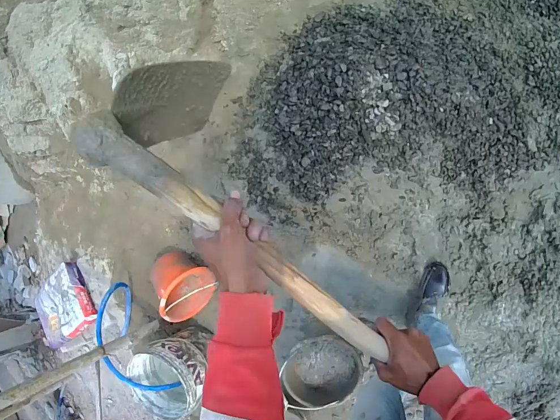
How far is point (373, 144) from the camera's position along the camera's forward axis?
1.121m

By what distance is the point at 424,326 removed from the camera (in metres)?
1.005

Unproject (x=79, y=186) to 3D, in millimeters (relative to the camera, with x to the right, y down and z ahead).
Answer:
(-1244, -176, 1903)

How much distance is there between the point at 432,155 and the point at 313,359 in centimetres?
88.9

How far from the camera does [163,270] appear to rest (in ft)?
4.457

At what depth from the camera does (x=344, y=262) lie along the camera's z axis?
131.8cm

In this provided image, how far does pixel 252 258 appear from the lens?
0.389 meters

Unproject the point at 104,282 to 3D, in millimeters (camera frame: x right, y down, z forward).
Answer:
(-998, 378, 1763)

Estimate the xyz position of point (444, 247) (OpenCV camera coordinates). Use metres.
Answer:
(0.632, 0.132, 1.232)

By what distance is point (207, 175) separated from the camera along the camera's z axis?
1.496 metres

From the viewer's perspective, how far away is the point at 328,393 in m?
1.180

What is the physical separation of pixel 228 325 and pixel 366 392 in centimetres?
61.4

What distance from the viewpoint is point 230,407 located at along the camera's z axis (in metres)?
0.340

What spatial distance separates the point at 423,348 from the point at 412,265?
83.8cm

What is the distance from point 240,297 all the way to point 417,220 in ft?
3.437

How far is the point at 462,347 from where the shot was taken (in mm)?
1147

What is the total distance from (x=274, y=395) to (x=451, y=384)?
0.870 ft

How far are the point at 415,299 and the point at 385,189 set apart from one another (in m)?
0.432
